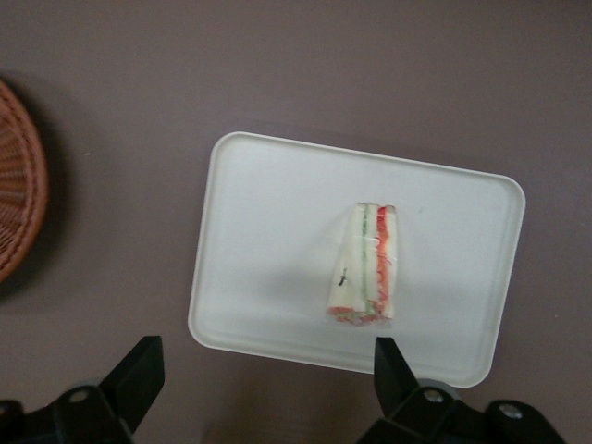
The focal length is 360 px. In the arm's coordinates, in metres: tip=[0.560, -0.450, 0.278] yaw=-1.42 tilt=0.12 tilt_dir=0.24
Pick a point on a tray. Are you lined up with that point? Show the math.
Tray: at (280, 194)
Spot straight below the gripper: (289, 260)
Offset right in the image: about -0.010 m
Offset up in the image: about 0.079 m
Image right, in the arm's axes = (cos(yaw), sin(yaw)) = (cos(-1.42), sin(-1.42)) = (0.150, -0.989)
Image up, in the arm's axes = (-sin(yaw), cos(yaw)) = (0.989, 0.150)
Move = offset right * image right + offset up * image up = -0.010 * (0.150, -0.989) + 0.079 * (0.989, 0.150) = (0.077, 0.022) m
Goal = tip + move = (0.560, -0.450) + (0.077, 0.022) = (0.637, -0.428) m
Distance to move = sqrt(0.077^2 + 0.022^2) = 0.080 m
Lined up (within 0.02 m)? 0.080 >= 0.02, so no
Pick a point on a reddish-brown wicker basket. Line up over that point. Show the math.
Reddish-brown wicker basket: at (23, 173)
Spot straight below the gripper: (289, 260)
Offset right in the image: about -0.309 m
Offset up in the image: about 0.107 m
Image right, in the arm's axes = (cos(yaw), sin(yaw)) = (cos(-1.42), sin(-1.42)) = (0.150, -0.989)
Image up, in the arm's axes = (-sin(yaw), cos(yaw)) = (0.989, 0.150)
Move = offset right * image right + offset up * image up = -0.309 * (0.150, -0.989) + 0.107 * (0.989, 0.150) = (0.059, 0.322) m
Goal = tip + move = (0.560, -0.450) + (0.059, 0.322) = (0.619, -0.128) m
Distance to move = sqrt(0.059^2 + 0.322^2) = 0.327 m
Lined up before the move (within 0.02 m)? 0.327 >= 0.02, so no
